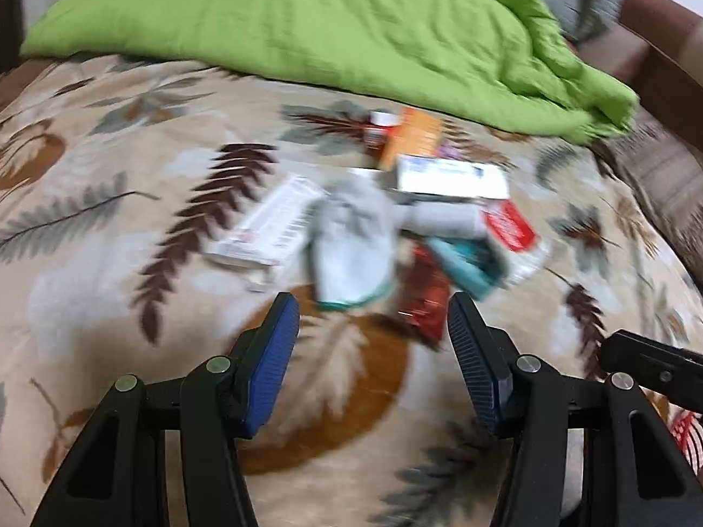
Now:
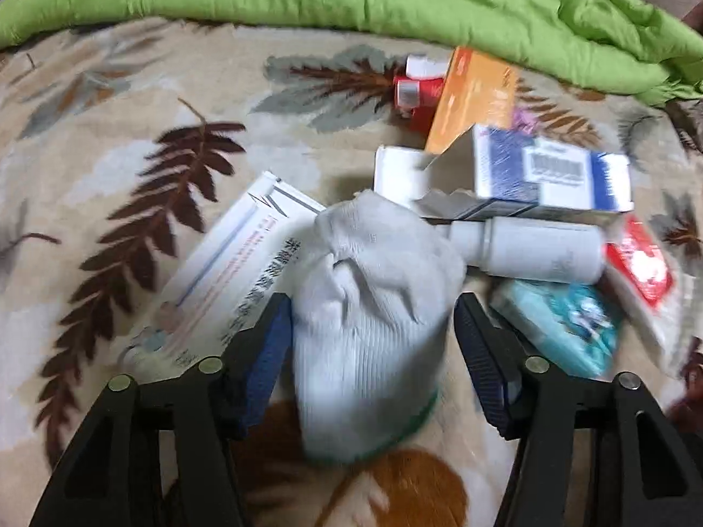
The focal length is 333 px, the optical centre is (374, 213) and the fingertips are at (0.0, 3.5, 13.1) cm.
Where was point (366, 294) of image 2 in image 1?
[356, 223]
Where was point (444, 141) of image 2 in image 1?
[391, 164]
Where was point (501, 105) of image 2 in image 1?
[430, 142]
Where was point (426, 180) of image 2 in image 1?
[380, 186]
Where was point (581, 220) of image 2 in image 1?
[470, 203]
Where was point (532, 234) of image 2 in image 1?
[439, 211]
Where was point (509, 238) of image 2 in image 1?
[426, 213]
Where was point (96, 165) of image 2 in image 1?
[178, 158]
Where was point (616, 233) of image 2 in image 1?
[493, 210]
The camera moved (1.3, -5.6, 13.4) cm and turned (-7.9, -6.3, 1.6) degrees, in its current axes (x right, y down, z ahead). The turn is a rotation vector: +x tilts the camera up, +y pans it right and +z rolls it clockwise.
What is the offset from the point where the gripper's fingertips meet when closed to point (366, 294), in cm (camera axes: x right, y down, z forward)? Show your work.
Match in image 1: (356, 223)
Lens distortion: small
Without the rotation = (356, 223) rotated by (7.9, 6.3, -1.6) degrees = (392, 177)
Disparity in y = 177 - 294 = -117 px
Pixels from centre = 177 - 213 = -36 px
Depth = (focal length * move down - pixels from centre * move ahead) / disparity = (333 * (-5.6) - (-36) * 13.4) / (-117) = (-1864.8 - (-482.4)) / (-117) = -1382.4 / (-117) = 11.8 cm
Right of the camera = (x - centre x) * depth / focal length = (366 - 374) * 11.8 / 333 = -0.3 cm
Down from the camera = (y - centre y) * depth / focal length = (294 - 213) * 11.8 / 333 = 2.9 cm
From the fingertips = (right, down, depth) - fingertips = (-0.3, 2.9, 11.8) - (0.0, 3.5, 13.1) = (-0.3, -0.6, -1.3) cm
Would the fingertips close on that exact spot? yes
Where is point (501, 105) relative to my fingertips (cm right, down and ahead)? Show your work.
Match in image 1: (430, 142)
Lens distortion: too large to triangulate
Estimated depth ≈ 18.7 cm
Right of the camera ≈ 7.8 cm
Down from the camera ≈ -6.7 cm
From the fingertips = (right, down, depth) - fingertips = (7.8, -6.7, 18.7) - (0.0, 3.5, 13.1) = (7.8, -10.2, 5.6) cm
Would the fingertips close on that exact spot? no
